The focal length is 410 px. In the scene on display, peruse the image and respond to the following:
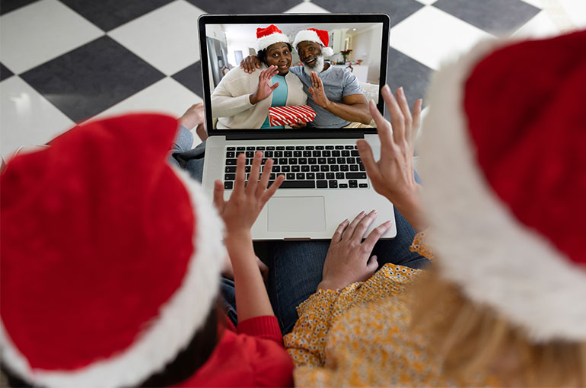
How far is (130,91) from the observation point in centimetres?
155

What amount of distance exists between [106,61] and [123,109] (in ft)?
0.88

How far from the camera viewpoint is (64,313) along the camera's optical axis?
13.6 inches

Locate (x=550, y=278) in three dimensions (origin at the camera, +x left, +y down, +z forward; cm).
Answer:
(-19, 6, 31)

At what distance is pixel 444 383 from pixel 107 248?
15.0 inches

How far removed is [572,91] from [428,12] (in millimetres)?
1717

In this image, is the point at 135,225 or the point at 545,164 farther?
the point at 135,225

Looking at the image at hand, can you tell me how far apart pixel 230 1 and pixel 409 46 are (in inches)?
31.4

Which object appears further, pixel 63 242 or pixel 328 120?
pixel 328 120

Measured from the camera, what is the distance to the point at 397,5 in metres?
1.82

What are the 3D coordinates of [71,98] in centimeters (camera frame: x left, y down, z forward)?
(82, -35, 152)

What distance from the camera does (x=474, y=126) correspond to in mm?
323

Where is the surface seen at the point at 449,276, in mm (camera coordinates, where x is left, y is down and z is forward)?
(-140, 74, 369)

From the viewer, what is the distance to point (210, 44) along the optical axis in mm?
861

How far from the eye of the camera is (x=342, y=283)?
800 millimetres

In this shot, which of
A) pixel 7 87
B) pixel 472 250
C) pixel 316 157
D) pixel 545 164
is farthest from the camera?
pixel 7 87

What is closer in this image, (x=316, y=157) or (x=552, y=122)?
(x=552, y=122)

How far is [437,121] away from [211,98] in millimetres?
651

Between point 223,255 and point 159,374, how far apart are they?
142 millimetres

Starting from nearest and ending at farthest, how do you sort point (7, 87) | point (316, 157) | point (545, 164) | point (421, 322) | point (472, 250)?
point (545, 164) < point (472, 250) < point (421, 322) < point (316, 157) < point (7, 87)

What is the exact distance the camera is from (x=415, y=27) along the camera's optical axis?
174 cm

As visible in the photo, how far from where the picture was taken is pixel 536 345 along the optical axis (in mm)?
379

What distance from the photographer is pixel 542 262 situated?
0.30 m
